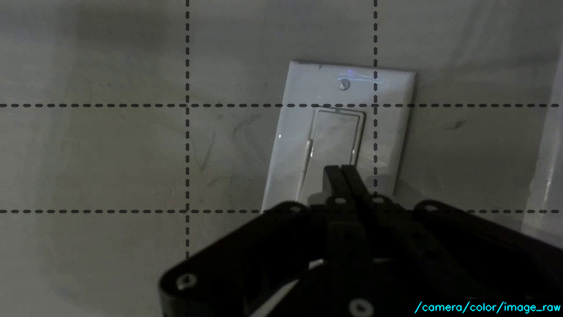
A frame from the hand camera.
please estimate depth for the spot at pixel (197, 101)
The camera is 24.4 cm from the spot at pixel (197, 101).
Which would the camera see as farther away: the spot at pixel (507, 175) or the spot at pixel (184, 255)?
My answer is the spot at pixel (184, 255).
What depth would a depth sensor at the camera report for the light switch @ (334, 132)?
Looks like 20.2 cm.
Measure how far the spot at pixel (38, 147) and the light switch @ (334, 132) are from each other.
It's about 27.8 cm.
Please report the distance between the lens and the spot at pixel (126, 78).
Roughly 26.8 cm from the viewpoint.
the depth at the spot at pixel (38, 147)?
I'd say 30.0 cm.
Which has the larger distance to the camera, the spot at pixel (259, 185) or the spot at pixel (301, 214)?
It would be the spot at pixel (259, 185).
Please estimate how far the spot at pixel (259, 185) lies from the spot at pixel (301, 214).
About 10.8 cm, straight-line.
